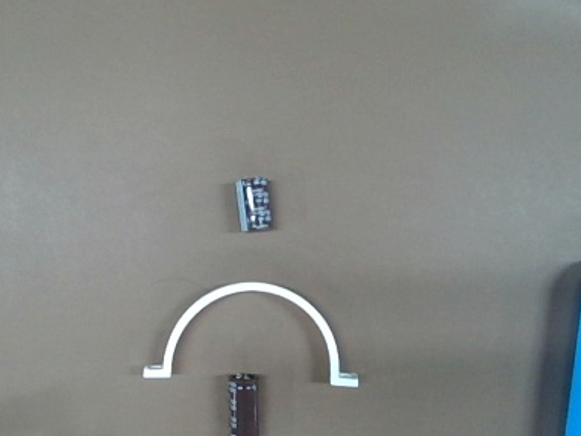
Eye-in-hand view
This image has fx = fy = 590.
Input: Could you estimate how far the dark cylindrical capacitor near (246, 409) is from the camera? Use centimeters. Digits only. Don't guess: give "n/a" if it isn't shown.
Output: 52
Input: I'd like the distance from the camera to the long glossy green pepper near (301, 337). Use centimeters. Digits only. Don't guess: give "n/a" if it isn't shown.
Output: n/a
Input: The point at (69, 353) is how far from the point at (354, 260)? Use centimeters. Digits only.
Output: 29
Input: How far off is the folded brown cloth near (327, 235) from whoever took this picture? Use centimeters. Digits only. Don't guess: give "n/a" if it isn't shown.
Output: n/a
